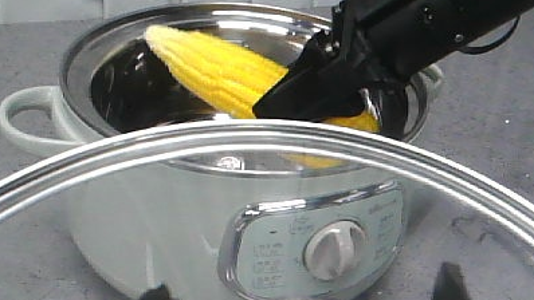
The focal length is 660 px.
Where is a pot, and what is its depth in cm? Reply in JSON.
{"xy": [286, 224], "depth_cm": 35.5}
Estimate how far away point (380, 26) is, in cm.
38.5
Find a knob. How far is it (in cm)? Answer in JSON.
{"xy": [334, 249], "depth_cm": 37.1}
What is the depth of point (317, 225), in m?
0.362
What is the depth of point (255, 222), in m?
0.352
